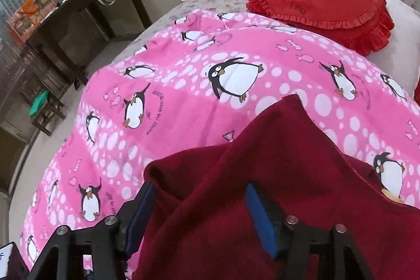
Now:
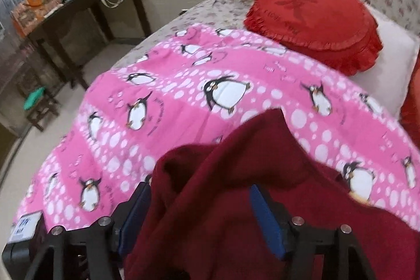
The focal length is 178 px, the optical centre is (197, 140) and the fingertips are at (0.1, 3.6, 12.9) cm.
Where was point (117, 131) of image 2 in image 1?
[115, 131]
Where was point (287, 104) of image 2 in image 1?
[308, 88]
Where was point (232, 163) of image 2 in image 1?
[249, 164]
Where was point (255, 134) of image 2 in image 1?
[276, 126]
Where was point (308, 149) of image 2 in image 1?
[336, 142]
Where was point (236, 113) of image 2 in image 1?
[249, 101]
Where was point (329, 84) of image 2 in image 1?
[349, 64]
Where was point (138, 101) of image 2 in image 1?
[134, 95]
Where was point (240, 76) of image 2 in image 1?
[250, 57]
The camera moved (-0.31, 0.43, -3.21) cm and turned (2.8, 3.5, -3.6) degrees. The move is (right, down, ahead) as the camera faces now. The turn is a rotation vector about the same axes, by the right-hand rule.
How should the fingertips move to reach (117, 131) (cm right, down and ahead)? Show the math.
Match in image 1: (115, 131)
Lens distortion: small
With the camera's turn undone = (115, 131) rotated by (-2.8, -3.5, 3.6) degrees = (102, 134)
Disparity in x = 102 - 117 = -15 px
Pixels from centre = 102 - 197 = -95 px
Depth = (focal length * move right - pixels from centre * move ahead) / disparity = (178 * (-0.31) - (-95) * (-3.21)) / (-15) = (-55.18 - 304.95) / (-15) = -360.13 / (-15) = 24.0 cm
Right of the camera ~ -11.7 cm
Down from the camera ~ -1.3 cm
Offset = (right, down, depth) - fingertips = (-11.7, -1.3, 24.0) - (0.1, 3.6, 12.9) = (-11.8, -4.9, 11.1) cm
If I closed now, would that point be between the fingertips? no
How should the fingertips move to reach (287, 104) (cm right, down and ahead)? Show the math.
Match in image 1: (308, 88)
Lens distortion: too large to triangulate
Estimated depth ~ 17.4 cm
Right of the camera ~ 9.7 cm
Down from the camera ~ -3.9 cm
Offset = (right, down, depth) - fingertips = (9.7, -3.9, 17.4) - (0.1, 3.6, 12.9) = (9.6, -7.5, 4.5) cm
If I closed now, would that point be between the fingertips? no
